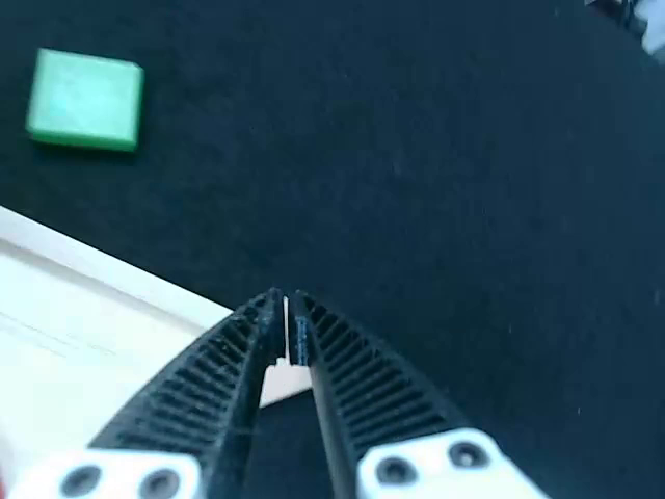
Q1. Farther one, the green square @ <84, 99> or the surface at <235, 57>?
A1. the surface at <235, 57>

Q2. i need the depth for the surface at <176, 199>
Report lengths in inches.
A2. 7.5in

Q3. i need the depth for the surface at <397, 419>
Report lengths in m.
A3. 0.087m

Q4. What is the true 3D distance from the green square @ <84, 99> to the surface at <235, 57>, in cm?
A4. 6.9cm

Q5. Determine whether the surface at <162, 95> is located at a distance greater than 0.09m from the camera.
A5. yes

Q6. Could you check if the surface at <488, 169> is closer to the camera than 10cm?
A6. no

